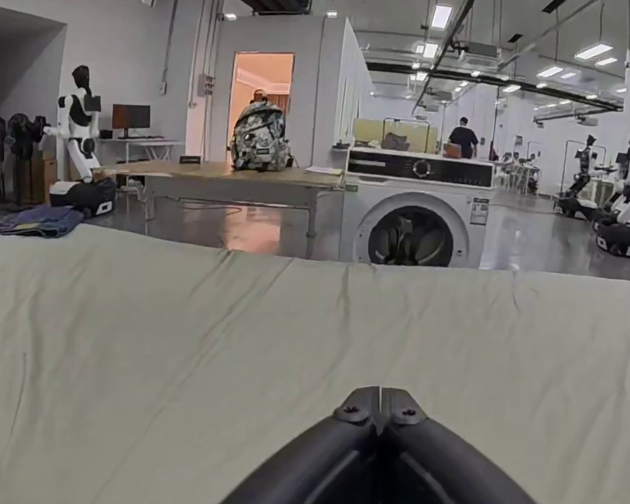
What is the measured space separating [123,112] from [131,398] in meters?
5.572

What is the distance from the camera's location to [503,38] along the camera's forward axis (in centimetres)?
678.4

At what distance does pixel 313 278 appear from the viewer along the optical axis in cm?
82.5

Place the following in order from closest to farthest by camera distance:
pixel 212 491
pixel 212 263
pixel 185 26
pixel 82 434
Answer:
pixel 212 491, pixel 82 434, pixel 212 263, pixel 185 26

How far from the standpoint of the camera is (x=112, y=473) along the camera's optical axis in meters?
0.296

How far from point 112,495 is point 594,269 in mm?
3807

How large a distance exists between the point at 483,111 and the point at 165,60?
20.230 ft

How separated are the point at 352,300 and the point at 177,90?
20.208 feet

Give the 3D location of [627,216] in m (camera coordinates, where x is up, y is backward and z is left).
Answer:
(0.361, -3.117, -3.473)

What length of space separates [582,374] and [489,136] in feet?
24.246

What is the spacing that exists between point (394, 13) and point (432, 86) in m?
2.118

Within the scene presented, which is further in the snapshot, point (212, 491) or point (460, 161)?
point (460, 161)

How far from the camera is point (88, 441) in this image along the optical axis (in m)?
0.326

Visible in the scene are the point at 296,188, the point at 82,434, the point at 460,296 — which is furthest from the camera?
the point at 296,188

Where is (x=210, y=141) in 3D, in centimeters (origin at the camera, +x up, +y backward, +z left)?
(199.2, -651.0, 196.5)

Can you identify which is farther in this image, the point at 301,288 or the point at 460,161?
the point at 460,161

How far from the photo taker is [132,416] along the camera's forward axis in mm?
377

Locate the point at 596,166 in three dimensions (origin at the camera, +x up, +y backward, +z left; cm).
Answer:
(148.5, -507.8, -490.6)

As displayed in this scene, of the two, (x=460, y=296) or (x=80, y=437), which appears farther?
(x=460, y=296)

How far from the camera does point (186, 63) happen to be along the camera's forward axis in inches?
217.23

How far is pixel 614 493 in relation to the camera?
23.6 cm

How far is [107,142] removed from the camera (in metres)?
4.930

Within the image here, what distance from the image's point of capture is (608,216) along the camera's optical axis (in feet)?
11.105
